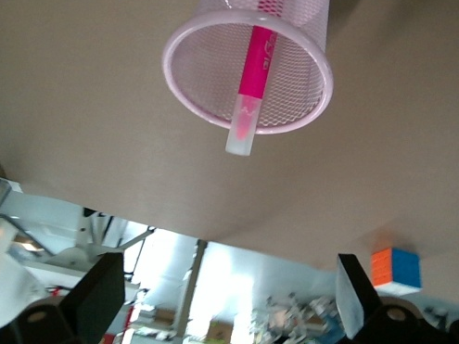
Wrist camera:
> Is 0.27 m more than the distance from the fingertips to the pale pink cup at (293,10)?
Yes
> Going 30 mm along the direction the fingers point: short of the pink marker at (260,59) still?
Yes
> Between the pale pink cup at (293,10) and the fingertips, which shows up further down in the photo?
The fingertips
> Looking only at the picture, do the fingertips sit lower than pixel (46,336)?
No
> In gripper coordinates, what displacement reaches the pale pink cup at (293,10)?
0.028 m to the right, 0.114 m up, 0.010 m forward
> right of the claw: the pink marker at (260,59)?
Yes
